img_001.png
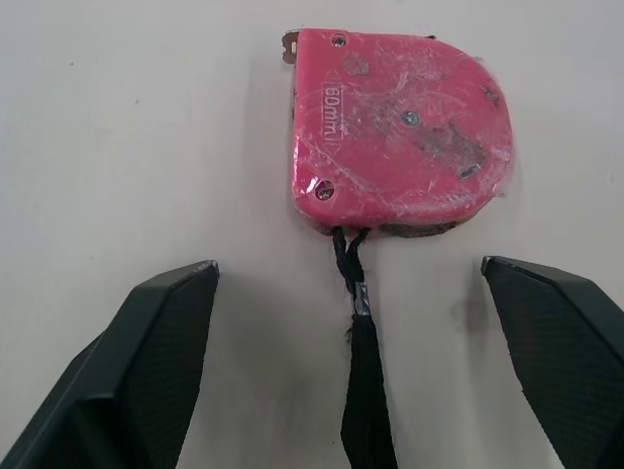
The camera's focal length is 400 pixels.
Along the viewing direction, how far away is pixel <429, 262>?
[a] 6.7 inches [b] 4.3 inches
[b] 4.3 inches
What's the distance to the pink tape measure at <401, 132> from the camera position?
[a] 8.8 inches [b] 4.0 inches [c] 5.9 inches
[b] 4.0 inches
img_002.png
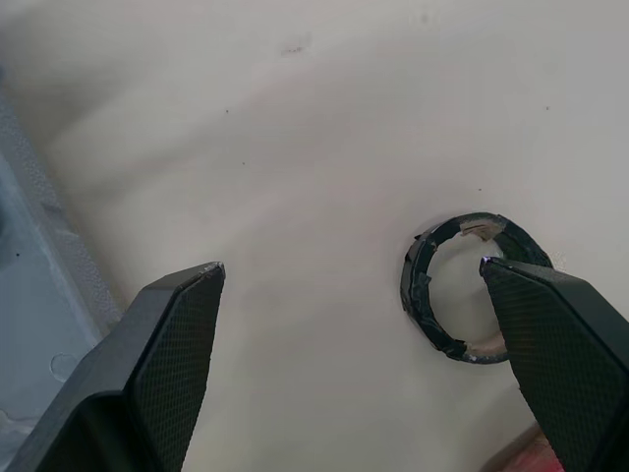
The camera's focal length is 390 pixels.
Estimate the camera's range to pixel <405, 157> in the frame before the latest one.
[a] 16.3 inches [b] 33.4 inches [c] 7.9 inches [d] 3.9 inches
[d] 3.9 inches
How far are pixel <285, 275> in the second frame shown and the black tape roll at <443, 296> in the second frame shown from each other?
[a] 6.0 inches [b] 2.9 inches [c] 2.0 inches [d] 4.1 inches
[c] 2.0 inches
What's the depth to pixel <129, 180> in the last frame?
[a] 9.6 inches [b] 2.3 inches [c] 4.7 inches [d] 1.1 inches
[c] 4.7 inches
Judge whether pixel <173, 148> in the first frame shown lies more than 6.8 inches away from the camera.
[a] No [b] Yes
[a] No
